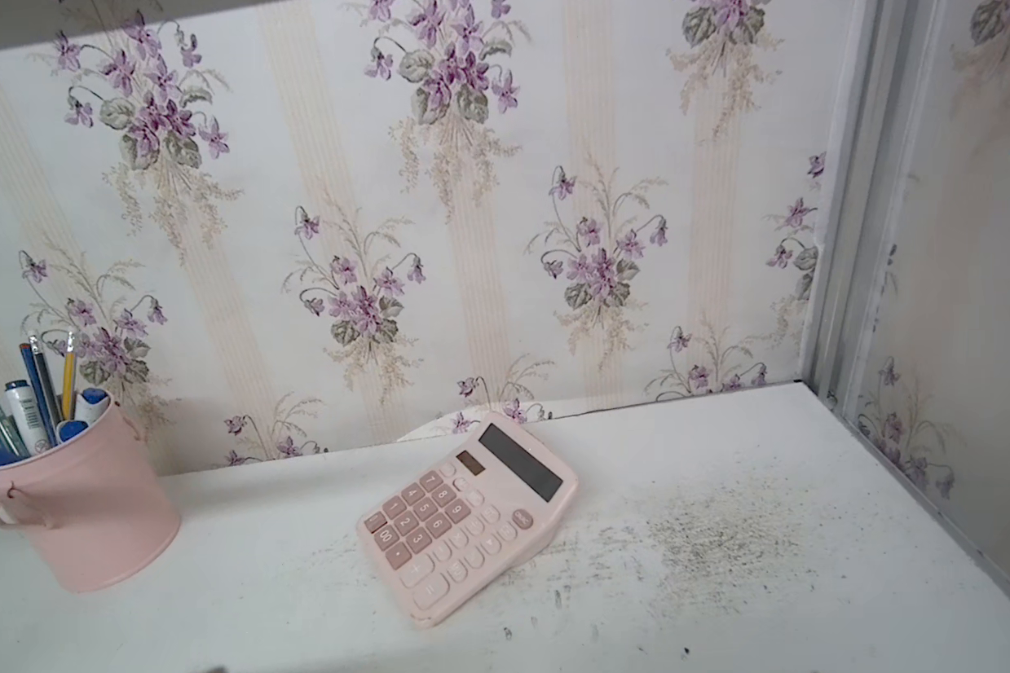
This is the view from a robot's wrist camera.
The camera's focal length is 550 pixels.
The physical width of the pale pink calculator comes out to 0.147m.
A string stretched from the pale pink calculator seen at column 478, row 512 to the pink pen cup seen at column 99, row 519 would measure 0.280m.
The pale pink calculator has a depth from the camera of 0.406m.
